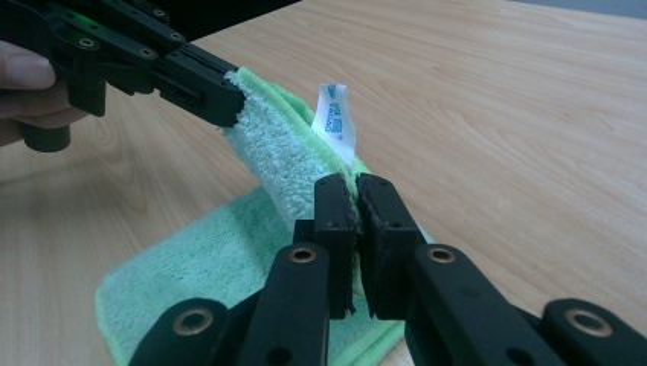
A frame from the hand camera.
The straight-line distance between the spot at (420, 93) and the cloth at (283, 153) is 21.5 cm.
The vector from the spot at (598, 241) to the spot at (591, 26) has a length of 30.3 cm.
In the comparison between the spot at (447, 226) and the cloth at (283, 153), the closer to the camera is the cloth at (283, 153).
